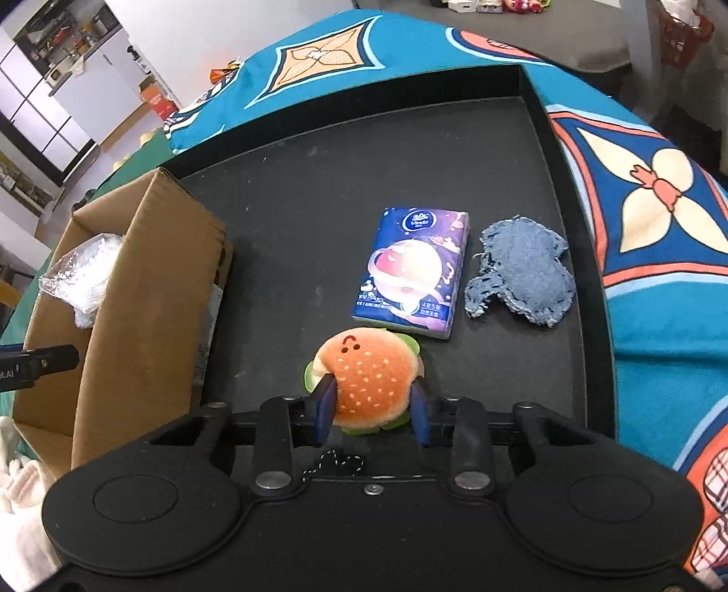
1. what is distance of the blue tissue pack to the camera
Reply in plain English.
The blue tissue pack lies at roughly 0.177 m from the camera.
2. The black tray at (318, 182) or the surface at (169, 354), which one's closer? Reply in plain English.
Of the surface at (169, 354) and the black tray at (318, 182), the one in front from the camera's view is the surface at (169, 354).
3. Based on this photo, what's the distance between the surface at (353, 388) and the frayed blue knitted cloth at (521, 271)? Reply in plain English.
The vector from the surface at (353, 388) to the frayed blue knitted cloth at (521, 271) has a length of 0.103 m.
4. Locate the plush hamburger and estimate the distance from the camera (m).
(369, 378), 0.132 m
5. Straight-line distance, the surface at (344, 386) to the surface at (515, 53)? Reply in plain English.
The distance of the surface at (344, 386) from the surface at (515, 53) is about 0.364 m.
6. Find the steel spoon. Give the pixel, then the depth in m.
I can't tell, because I don't see any steel spoon.
